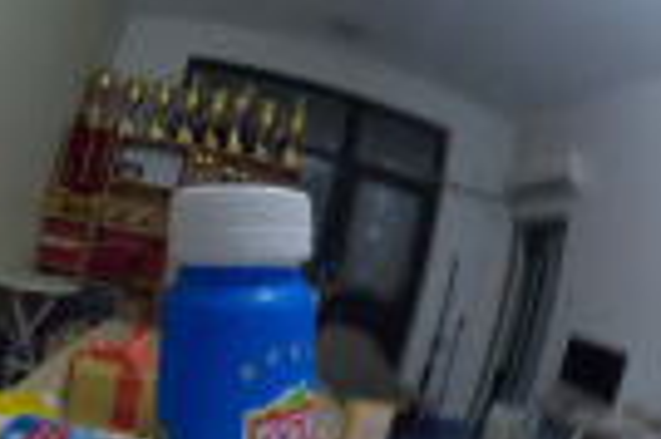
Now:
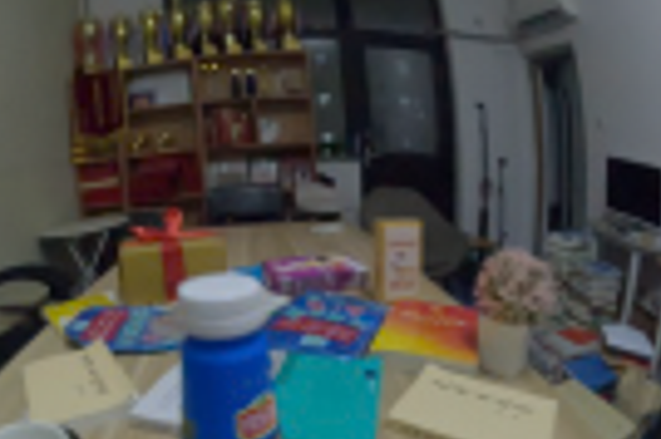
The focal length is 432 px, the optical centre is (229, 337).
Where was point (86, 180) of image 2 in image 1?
[50, 234]
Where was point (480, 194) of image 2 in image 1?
[430, 348]
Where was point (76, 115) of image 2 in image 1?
[62, 166]
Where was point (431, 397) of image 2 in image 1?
out of view
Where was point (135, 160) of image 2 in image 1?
[104, 230]
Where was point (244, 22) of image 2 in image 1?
[253, 122]
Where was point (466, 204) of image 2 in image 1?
[412, 356]
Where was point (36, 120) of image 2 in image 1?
[24, 157]
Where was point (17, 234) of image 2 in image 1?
out of view
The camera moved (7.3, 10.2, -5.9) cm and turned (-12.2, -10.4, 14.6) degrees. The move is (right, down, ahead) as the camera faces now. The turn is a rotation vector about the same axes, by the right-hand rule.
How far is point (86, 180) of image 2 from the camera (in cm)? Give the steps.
In image 1: (50, 234)
Lens distortion: too large to triangulate
Depth by eye ≈ 310.1 cm
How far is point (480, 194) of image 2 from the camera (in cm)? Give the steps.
In image 1: (430, 348)
Lens distortion: too large to triangulate
Depth by eye ≈ 311.2 cm
